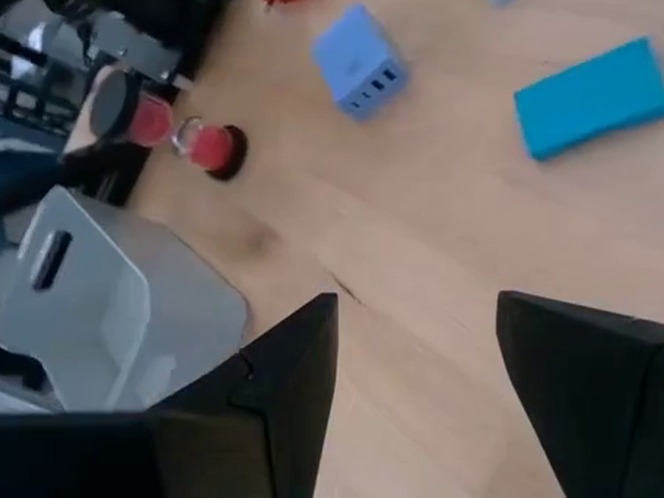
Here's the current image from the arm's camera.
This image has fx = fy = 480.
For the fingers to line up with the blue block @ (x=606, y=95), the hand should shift 9 cm right.
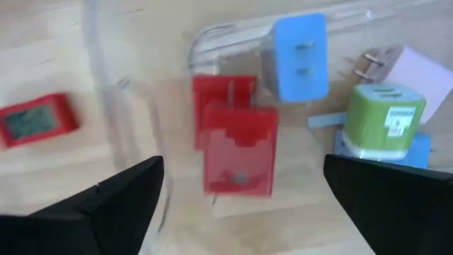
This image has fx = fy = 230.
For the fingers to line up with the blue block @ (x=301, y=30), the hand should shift 3 cm right.
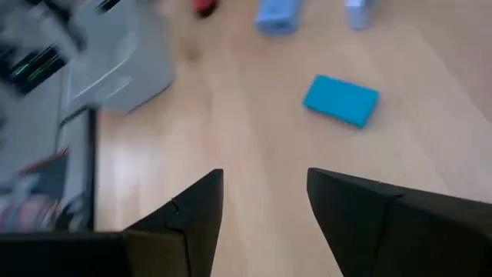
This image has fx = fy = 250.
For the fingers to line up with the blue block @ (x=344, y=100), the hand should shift 8 cm right.
